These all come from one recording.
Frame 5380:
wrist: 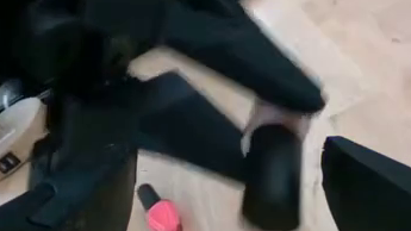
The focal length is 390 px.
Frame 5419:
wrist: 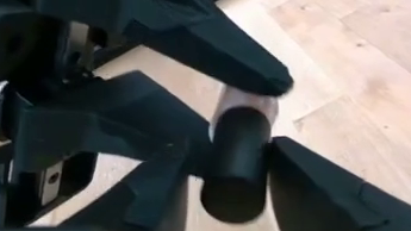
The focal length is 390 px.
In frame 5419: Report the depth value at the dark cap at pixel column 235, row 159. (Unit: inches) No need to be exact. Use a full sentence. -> The camera sees the dark cap at pixel column 235, row 159 at a depth of 4 inches.
